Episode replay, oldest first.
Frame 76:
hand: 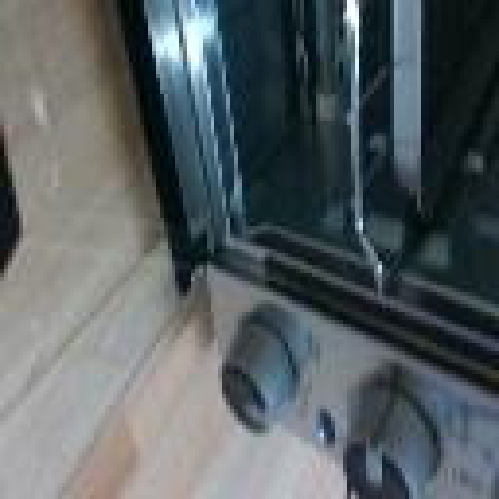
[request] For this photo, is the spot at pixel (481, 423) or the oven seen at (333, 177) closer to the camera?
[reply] spot at pixel (481, 423)
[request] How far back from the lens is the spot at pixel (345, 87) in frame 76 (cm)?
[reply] 26.2
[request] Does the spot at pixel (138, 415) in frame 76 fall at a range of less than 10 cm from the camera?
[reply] no
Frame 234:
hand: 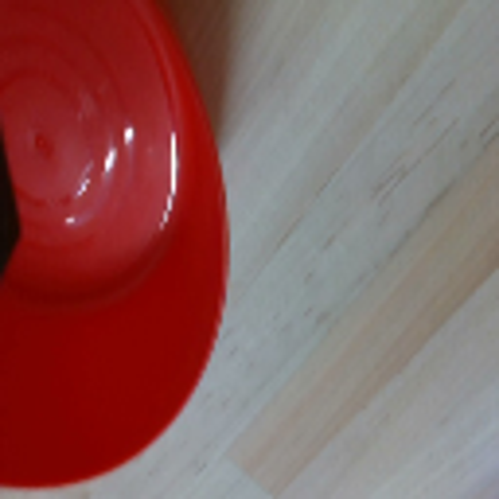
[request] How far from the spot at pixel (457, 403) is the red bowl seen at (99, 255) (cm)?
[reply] 14.6
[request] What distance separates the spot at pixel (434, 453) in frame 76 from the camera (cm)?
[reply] 18.6
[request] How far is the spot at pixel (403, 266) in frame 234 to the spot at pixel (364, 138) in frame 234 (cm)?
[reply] 4.0
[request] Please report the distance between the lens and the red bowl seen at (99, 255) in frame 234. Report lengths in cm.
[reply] 16.1
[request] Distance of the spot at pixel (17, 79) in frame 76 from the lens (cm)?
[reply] 17.1
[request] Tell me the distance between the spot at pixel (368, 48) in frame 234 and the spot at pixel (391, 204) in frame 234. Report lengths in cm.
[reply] 4.0
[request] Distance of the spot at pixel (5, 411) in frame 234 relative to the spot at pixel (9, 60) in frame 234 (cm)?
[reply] 7.8
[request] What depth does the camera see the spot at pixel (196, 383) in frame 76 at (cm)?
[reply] 28.3
